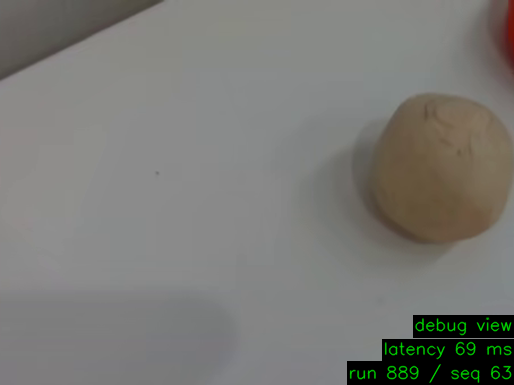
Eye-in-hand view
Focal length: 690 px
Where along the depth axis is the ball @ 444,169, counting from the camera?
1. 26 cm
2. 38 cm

1. 26 cm

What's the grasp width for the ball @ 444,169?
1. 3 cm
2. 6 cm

2. 6 cm

